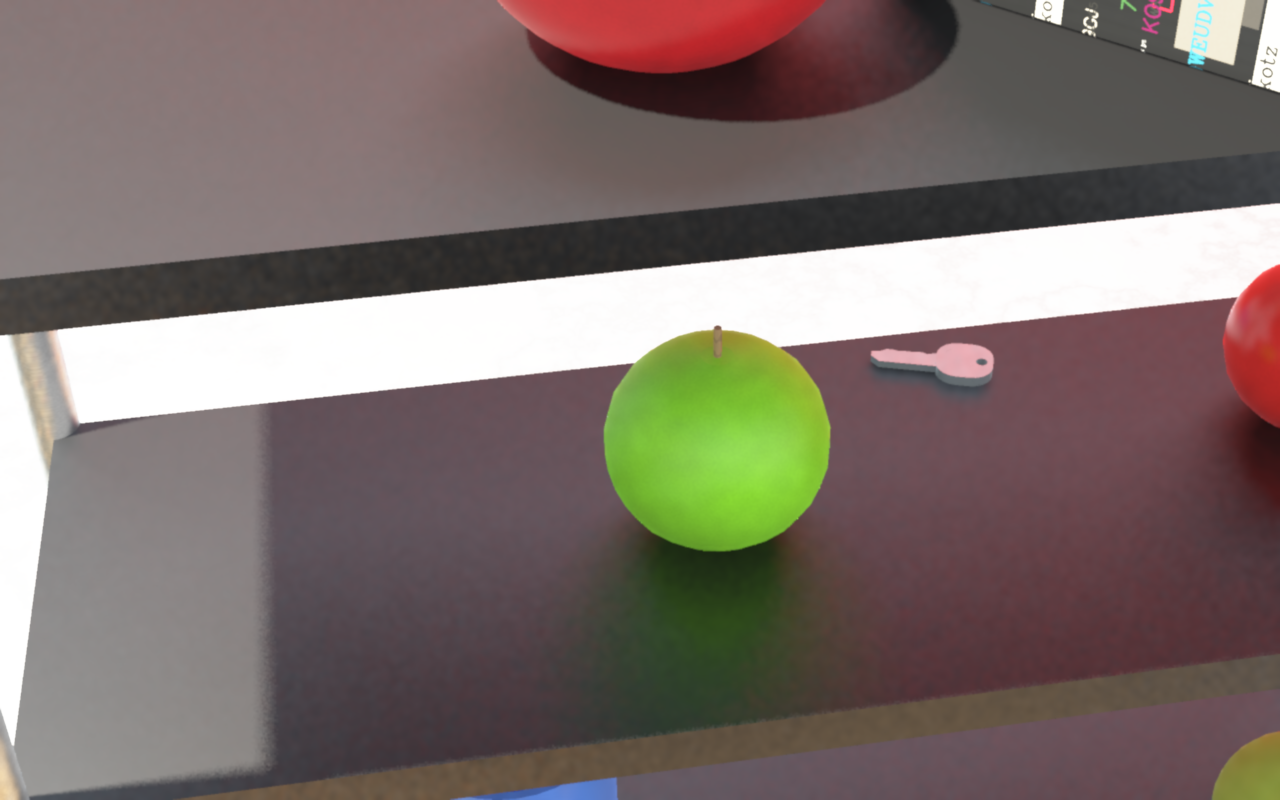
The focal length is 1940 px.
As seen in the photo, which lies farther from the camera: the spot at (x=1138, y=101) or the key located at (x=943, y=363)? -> key located at (x=943, y=363)
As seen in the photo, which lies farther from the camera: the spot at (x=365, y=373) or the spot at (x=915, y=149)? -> spot at (x=365, y=373)
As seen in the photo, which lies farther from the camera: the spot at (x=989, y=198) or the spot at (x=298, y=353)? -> spot at (x=298, y=353)
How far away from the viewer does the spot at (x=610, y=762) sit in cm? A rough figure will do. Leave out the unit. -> 54
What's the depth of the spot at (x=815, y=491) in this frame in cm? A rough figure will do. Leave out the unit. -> 58
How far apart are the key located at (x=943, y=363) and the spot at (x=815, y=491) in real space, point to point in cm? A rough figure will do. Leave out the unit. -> 11
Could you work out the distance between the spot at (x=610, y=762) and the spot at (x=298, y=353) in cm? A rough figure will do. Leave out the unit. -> 184
